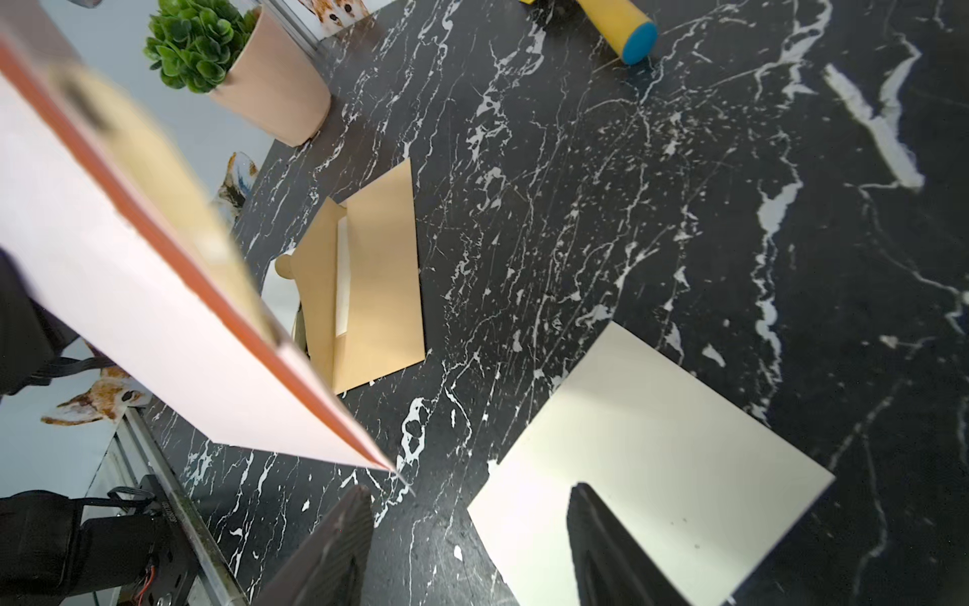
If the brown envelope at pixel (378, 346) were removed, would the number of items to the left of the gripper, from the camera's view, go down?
yes
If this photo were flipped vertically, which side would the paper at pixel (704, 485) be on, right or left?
right
